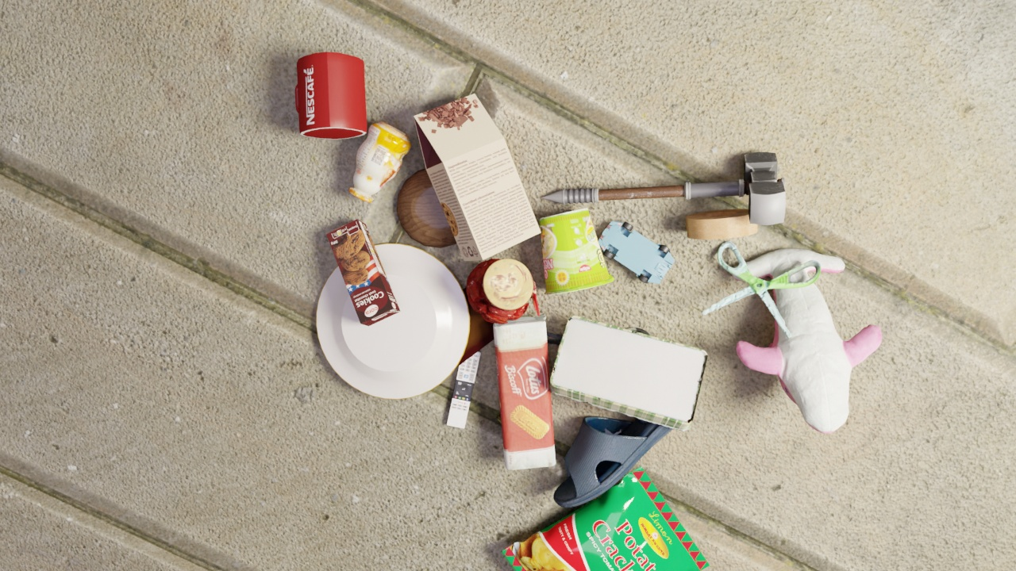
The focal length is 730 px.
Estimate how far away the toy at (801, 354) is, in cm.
102.0
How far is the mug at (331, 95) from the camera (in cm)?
98.2
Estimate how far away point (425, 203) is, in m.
1.02
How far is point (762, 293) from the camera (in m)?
0.99
